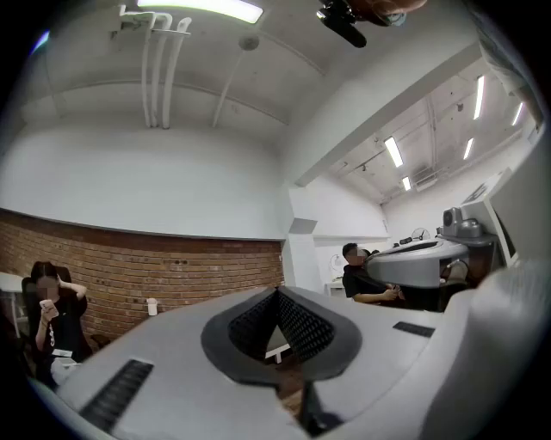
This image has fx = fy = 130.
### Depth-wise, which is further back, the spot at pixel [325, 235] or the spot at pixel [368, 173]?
The spot at pixel [368, 173]

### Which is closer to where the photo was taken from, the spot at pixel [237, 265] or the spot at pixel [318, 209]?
The spot at pixel [237, 265]

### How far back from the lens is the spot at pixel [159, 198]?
96 cm

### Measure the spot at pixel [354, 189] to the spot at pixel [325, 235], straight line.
261 cm

